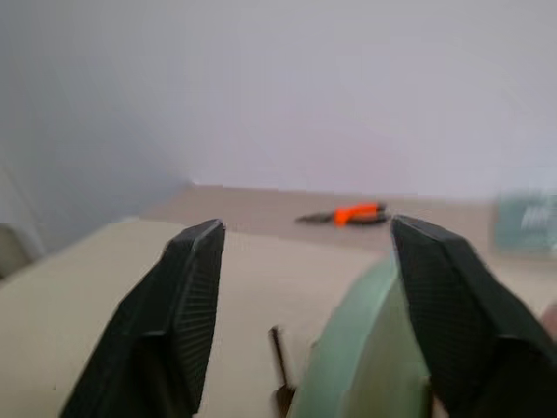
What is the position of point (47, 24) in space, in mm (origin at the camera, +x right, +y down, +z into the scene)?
(-566, -459, 847)

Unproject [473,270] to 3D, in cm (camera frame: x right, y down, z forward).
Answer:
(4.0, 1.2, 6.8)

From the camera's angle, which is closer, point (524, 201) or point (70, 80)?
point (524, 201)

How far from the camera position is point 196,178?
0.85m

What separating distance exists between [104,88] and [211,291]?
939 millimetres

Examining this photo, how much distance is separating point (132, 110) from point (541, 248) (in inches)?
33.75

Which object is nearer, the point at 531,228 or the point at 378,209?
the point at 531,228

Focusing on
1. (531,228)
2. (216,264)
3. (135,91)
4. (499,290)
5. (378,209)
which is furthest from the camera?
(135,91)

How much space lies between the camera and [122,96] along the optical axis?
2.775 ft

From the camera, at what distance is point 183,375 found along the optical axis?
6.4cm

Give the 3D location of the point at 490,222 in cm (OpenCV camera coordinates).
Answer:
(30.6, 1.9, 48.6)

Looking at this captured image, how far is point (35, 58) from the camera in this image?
2.991 ft

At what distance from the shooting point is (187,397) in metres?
0.07

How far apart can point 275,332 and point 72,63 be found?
93.0 centimetres

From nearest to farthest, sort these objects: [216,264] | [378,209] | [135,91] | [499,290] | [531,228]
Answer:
[499,290], [216,264], [531,228], [378,209], [135,91]

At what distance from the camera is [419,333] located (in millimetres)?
81

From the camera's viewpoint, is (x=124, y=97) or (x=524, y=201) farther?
(x=124, y=97)

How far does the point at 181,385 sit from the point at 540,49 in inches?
22.61

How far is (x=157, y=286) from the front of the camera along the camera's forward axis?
66 mm

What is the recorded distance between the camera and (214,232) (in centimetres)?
8.9

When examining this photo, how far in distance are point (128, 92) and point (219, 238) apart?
34.05 inches

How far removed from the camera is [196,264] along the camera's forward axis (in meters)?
0.07

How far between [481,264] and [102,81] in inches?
38.28
